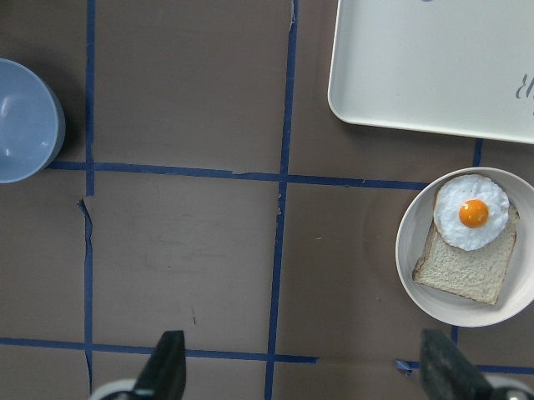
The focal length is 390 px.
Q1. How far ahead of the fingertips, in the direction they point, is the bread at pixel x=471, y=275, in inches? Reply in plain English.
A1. For the fingertips to be even with the bread at pixel x=471, y=275, the arm must advance 12 in.

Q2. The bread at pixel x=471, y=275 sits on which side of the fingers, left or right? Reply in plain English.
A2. For alignment with the bread at pixel x=471, y=275, the direction of travel is right.

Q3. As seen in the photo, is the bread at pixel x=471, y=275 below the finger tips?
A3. No.

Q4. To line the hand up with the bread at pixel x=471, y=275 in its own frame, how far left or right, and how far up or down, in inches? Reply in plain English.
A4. To line the gripper up with the bread at pixel x=471, y=275 in its own frame, it should move 9 in to the right and 3 in down.

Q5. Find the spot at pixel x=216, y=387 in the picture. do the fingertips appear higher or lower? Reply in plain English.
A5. In the picture, the fingertips appear higher than the spot at pixel x=216, y=387.

